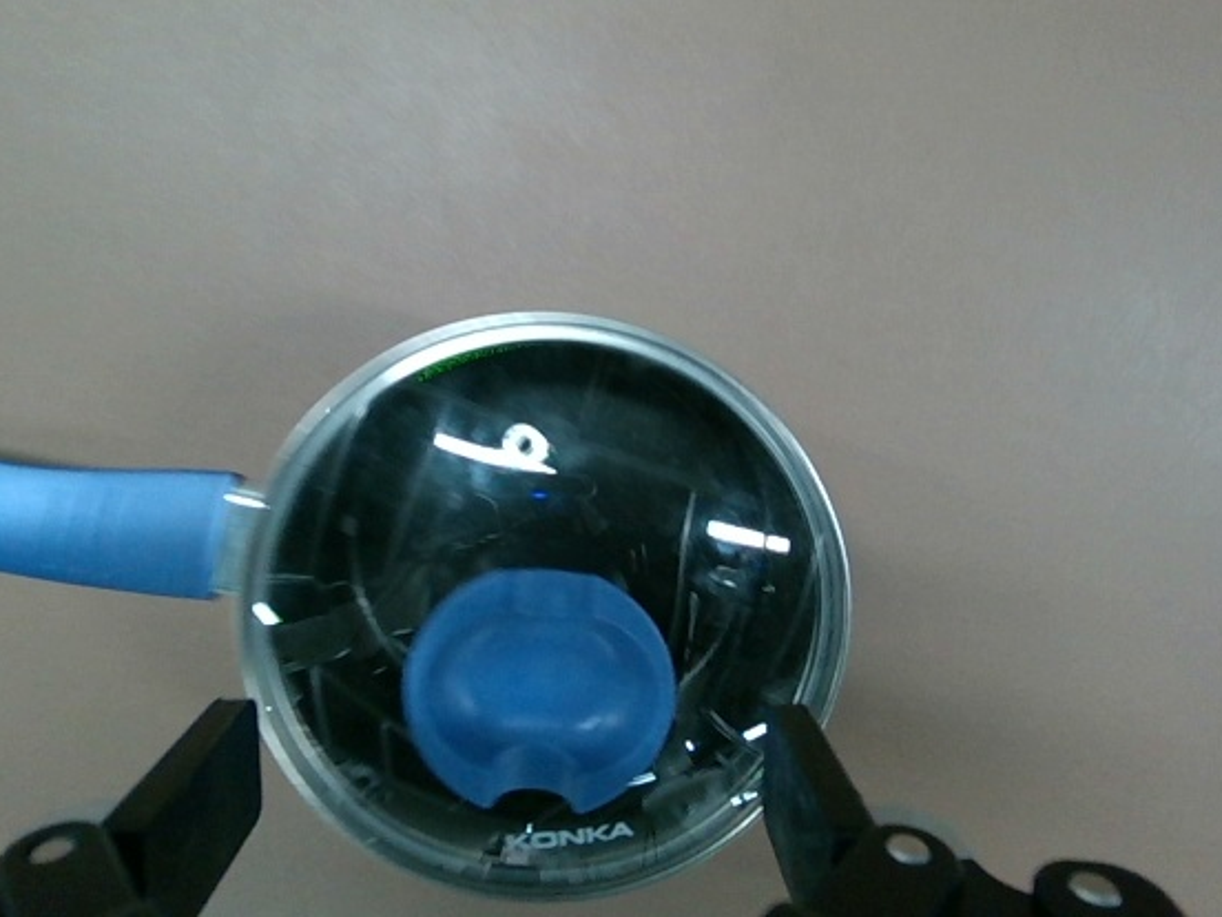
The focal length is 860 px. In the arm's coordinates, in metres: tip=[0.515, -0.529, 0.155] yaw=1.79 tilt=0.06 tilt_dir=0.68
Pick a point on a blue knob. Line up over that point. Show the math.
Blue knob: pixel (536, 683)
Going straight down, the gripper lands at: (519, 669)
Gap right in the image ≈ 0.003 m
Gap up in the image ≈ -0.003 m
Image right, in the arm's axes = (cos(yaw), sin(yaw)) = (cos(1.79), sin(1.79)) = (-0.217, 0.976)
Image up, in the arm's axes = (-sin(yaw), cos(yaw)) = (-0.976, -0.217)
Move = gap right * image right + gap up * image up = 0.003 * (-0.217, 0.976) + (-0.003) * (-0.976, -0.217) = (0.002, 0.004) m
Target = tip + move = (0.515, -0.529) + (0.002, 0.004) = (0.517, -0.525) m
Distance to move = sqrt(0.002^2 + 0.004^2) = 0.004 m
Lined up before moving (within 0.02 m)? 0.004 < 0.02, so yes
